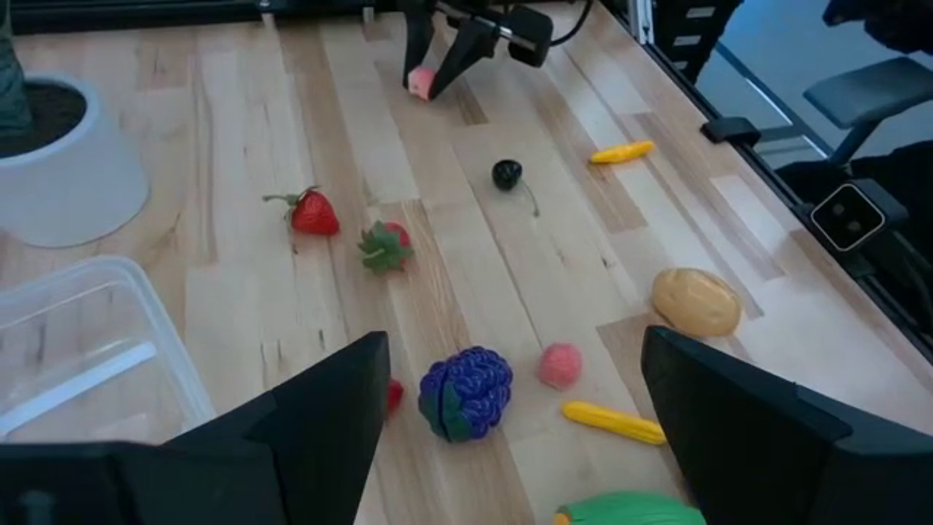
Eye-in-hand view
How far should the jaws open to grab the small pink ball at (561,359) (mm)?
Approx. 25 mm.

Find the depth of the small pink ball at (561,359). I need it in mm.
Approx. 292 mm.

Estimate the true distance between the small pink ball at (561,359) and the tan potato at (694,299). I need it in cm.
Approx. 10.2 cm.

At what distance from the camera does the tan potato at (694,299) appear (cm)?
Approx. 31.4 cm.

